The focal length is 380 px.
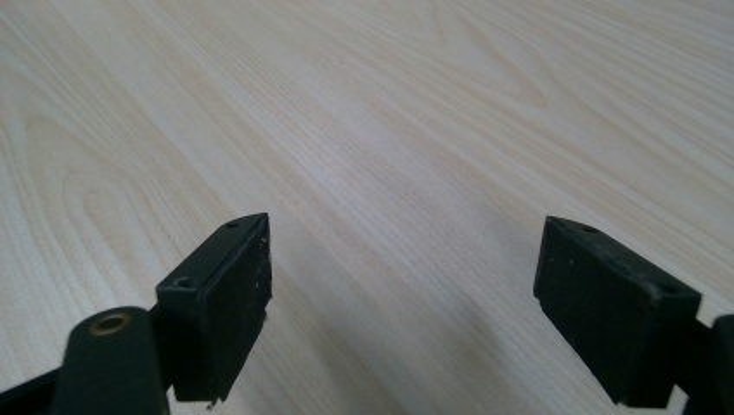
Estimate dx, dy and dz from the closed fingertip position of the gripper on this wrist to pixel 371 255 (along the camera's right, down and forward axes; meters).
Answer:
(-0.007, 0.010, 0.018)

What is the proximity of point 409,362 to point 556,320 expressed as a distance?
4.6cm

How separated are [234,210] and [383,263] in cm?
5.8

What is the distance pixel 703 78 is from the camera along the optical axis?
0.17 meters

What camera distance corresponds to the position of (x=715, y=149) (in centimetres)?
15.2

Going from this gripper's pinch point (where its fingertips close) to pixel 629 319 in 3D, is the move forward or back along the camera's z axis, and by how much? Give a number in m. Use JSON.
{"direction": "back", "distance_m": 0.046}

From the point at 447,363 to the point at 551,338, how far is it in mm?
34

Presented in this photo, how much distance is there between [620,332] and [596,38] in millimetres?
169

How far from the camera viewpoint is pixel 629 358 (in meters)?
0.07

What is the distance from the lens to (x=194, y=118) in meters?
0.16

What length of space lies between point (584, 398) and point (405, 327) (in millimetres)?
55

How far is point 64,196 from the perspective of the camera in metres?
0.14

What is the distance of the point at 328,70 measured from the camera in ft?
0.56

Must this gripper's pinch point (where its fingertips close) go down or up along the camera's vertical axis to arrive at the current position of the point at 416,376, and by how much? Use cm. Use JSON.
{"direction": "down", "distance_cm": 4.4}

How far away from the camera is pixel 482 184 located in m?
0.14

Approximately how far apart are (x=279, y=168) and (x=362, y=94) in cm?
5.0

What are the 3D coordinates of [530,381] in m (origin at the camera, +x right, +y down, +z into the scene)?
(0.049, 0.052, 0.112)

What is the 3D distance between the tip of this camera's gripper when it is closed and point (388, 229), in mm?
23

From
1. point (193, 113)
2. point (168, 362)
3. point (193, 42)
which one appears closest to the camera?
point (168, 362)

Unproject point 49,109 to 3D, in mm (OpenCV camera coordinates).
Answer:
(-134, -41, 158)

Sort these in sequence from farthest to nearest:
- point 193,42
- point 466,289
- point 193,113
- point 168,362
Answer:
point 193,42 → point 193,113 → point 466,289 → point 168,362

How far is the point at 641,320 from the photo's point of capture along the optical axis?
0.06 meters

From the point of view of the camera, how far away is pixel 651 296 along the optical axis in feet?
0.20

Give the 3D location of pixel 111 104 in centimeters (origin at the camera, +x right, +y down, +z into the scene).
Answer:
(-10.9, -4.4, 16.0)

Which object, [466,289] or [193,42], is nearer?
[466,289]

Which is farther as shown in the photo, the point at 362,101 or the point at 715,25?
the point at 715,25

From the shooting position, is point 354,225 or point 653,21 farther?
point 653,21
